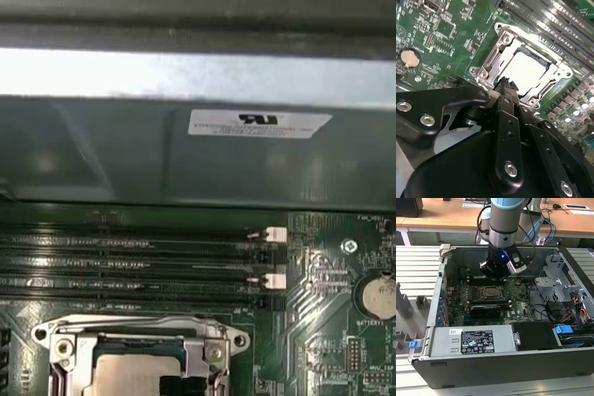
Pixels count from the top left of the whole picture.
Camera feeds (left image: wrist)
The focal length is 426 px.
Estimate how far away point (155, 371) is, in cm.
19.1
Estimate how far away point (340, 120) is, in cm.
9.1
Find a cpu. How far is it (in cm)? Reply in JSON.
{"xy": [124, 391], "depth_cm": 19.1}
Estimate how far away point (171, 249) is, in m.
0.20
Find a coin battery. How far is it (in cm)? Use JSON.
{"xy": [379, 296], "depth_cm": 19.6}
